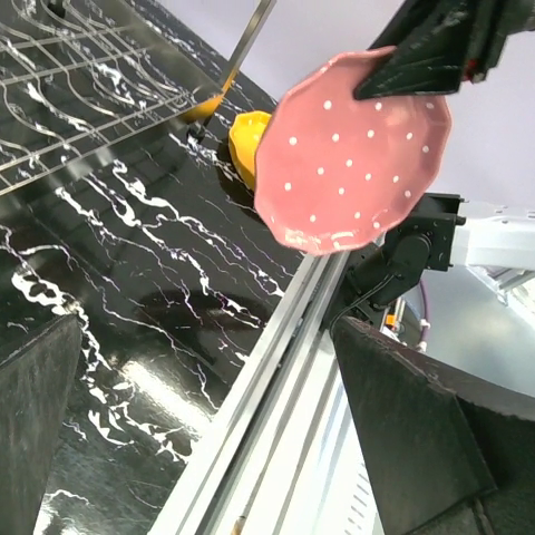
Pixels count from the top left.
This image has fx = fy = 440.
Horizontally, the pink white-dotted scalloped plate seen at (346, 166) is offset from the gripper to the right.
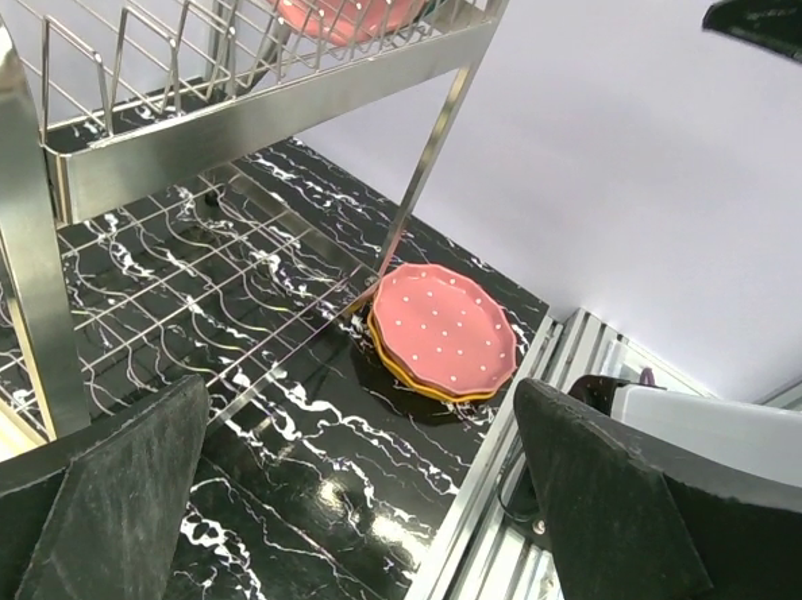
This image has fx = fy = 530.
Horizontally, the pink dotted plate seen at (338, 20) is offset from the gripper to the left.
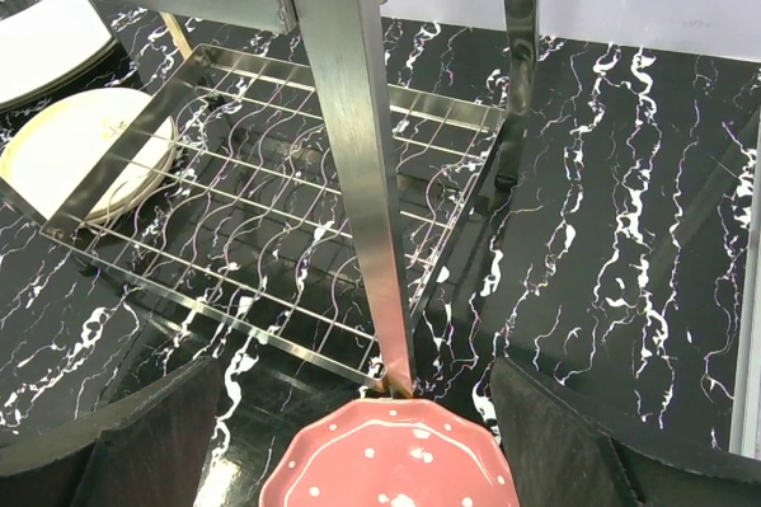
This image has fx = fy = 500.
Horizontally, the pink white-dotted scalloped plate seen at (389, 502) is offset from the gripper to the right.
